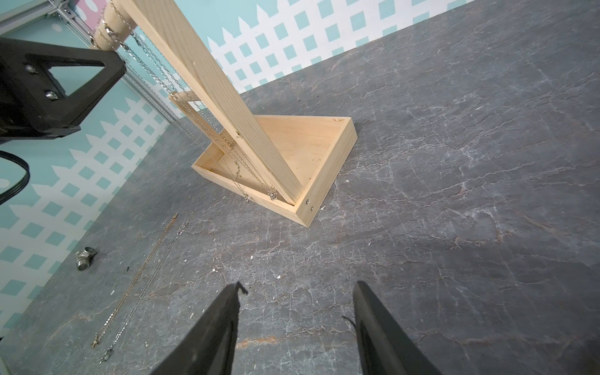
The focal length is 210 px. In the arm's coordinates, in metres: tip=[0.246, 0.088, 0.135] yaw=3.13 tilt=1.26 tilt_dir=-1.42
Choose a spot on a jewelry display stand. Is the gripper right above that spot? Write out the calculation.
Jewelry display stand: pixel (294, 150)
Spot straight below the gripper: (363, 346)
Offset right in the picture ≈ -0.062 m
Offset up in the picture ≈ 0.265 m
Picture right, in the arm's axes = (cos(yaw), sin(yaw)) = (cos(3.13), sin(3.13)) = (-1.000, 0.012)
Picture up, in the arm's axes = (-sin(yaw), cos(yaw)) = (-0.012, -1.000)
Move = offset right × picture right + offset up × picture up = -0.062 × (-1.000, 0.012) + 0.265 × (-0.012, -1.000) = (0.059, -0.266) m
Target = tip + move = (0.246, 0.088) + (0.059, -0.266) = (0.305, -0.178) m
Length of the move = √(0.059² + (-0.266)²) = 0.272 m
Lined up (within 0.02 m)? 0.272 ≥ 0.02, so no
